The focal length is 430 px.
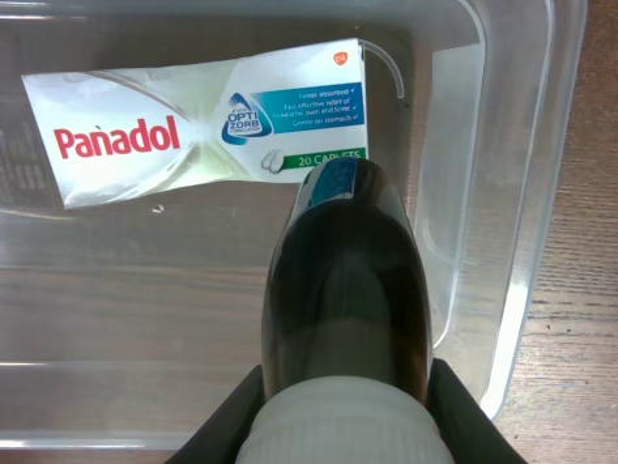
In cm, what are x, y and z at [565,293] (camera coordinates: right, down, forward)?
(13.4, 3.2, 21.4)

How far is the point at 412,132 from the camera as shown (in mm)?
189

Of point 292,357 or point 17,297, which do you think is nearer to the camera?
point 292,357

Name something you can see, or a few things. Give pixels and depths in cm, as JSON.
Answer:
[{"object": "box", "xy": [205, 122], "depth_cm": 15.2}, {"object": "dark bottle", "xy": [348, 285], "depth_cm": 7.9}]

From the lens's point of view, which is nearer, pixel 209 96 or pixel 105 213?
pixel 209 96

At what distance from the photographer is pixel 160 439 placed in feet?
0.841

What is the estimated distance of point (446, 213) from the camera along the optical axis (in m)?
0.202

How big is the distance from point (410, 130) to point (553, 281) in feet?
0.361

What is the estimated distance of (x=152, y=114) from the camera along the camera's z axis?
153 millimetres

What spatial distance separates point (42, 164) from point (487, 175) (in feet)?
0.678

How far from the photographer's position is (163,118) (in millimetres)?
153

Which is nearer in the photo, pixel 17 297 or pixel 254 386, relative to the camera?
pixel 254 386

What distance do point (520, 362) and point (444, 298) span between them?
62 mm

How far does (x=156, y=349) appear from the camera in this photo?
234mm

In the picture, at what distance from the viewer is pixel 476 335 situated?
0.735 feet

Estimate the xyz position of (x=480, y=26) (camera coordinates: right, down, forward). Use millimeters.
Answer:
(72, -86, 173)

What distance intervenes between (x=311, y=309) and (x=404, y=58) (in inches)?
5.53

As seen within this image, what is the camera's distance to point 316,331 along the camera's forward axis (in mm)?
74
